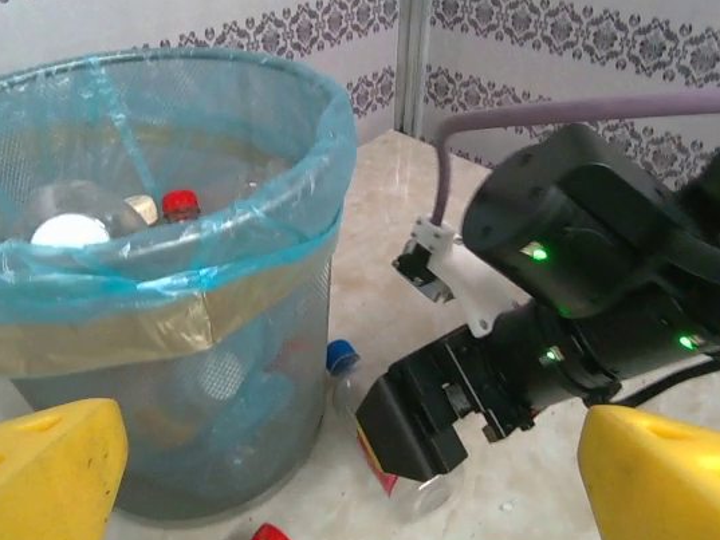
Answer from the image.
In image terms, the vertical direction the blue-capped bottle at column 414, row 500 must move to reach the blue cap at column 343, row 357 is up.
In the frame, the red cap at column 183, row 198 relative to the blue-capped bottle is on the left.
If the robot picked up the blue cap at column 343, row 357, it would carry it to the red cap at column 183, row 198 by moving it to the left in the frame.
Vertical direction of the red cap at column 183, row 198 from the blue cap at column 343, row 357 in the frame: up
